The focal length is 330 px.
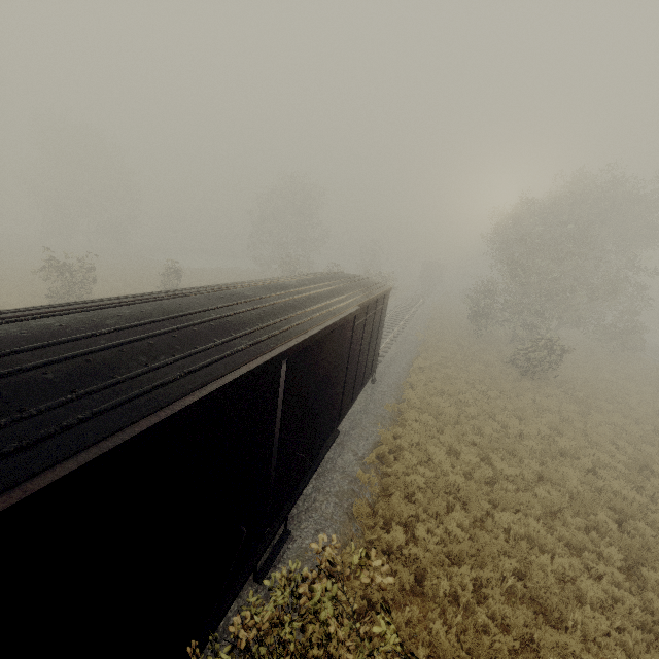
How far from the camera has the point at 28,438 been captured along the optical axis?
204cm

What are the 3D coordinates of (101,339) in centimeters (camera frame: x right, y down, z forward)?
(-232, 10, 336)

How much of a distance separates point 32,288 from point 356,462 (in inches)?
1088

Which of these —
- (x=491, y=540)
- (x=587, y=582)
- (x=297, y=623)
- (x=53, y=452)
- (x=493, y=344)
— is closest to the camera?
(x=53, y=452)

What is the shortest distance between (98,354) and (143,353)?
14.7 inches

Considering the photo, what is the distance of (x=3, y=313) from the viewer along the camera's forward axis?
400cm

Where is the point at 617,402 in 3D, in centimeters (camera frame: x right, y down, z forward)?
(1673, 422, 1916)

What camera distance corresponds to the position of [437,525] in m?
8.71

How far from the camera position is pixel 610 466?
1226 centimetres

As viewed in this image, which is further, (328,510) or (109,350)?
(328,510)

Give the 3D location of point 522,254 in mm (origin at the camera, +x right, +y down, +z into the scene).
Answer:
(14008, -5416, 23906)

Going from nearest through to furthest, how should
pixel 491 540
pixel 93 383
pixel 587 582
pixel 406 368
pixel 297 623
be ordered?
pixel 93 383 < pixel 297 623 < pixel 587 582 < pixel 491 540 < pixel 406 368

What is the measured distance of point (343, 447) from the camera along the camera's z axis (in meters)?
10.7

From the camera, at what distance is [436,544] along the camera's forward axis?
325 inches

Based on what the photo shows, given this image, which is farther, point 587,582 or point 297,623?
point 587,582

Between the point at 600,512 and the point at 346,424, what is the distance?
26.2 ft

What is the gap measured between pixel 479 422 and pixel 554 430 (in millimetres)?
4005

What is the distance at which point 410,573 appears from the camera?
7.23 meters

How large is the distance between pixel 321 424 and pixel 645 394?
23015 millimetres

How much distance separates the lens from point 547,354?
65.9 feet

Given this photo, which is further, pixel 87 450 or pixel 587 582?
pixel 587 582
